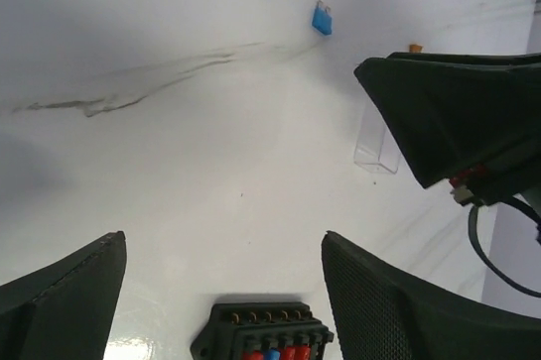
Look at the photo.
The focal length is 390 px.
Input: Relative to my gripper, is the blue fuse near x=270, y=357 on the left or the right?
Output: right
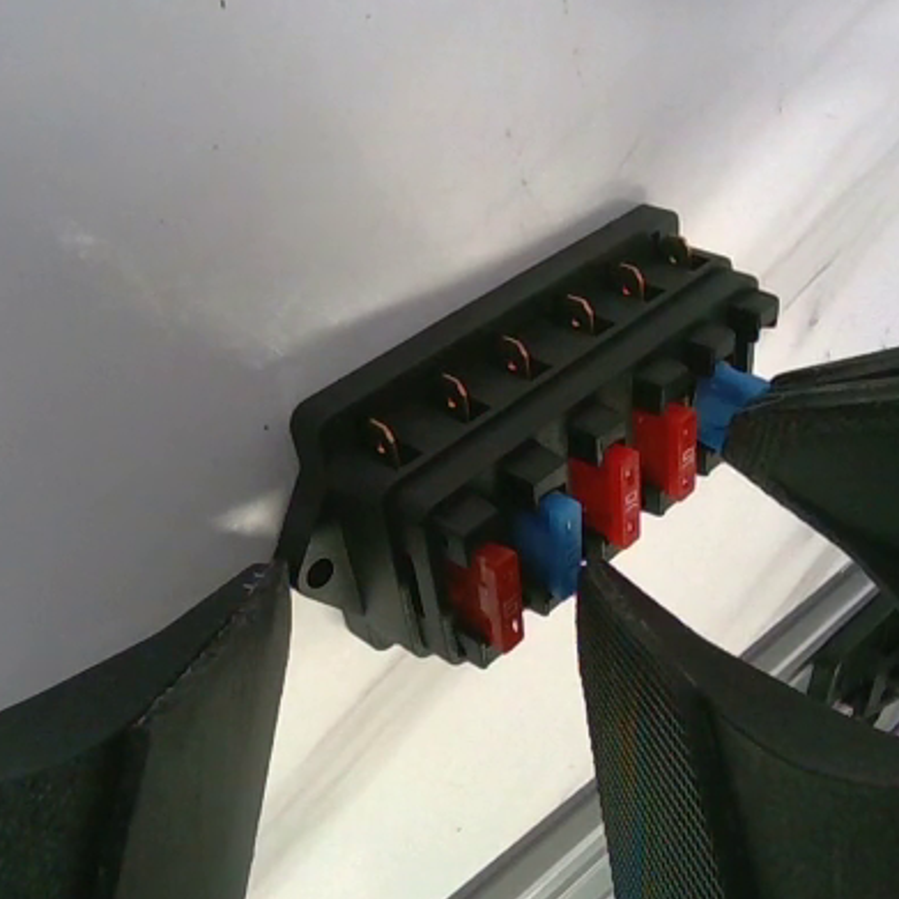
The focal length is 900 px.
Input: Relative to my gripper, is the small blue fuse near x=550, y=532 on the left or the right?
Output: right
